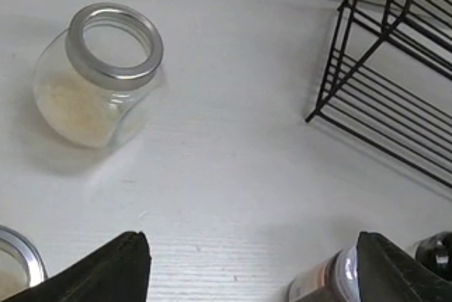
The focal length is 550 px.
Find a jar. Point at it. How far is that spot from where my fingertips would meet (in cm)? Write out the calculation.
Where the fingertips would meet: at (251, 241), depth ≈ 14.9 cm
Jar: at (93, 83), depth ≈ 39.2 cm
Ahead = object depth − fingertip depth = 39.2 − 14.9 = 24.3 cm
Right of the fingertips ≈ -12.3 cm
Down from the fingertips ≈ -8.6 cm
Total distance = √(ahead² + right² + down²) = √(24.3² + (-12.3)² + (-8.6)²) = 28.6 cm
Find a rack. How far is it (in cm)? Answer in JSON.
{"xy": [445, 146], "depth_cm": 67.4}
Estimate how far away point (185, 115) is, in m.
0.524
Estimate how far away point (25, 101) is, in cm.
45.9
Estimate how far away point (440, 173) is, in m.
0.649
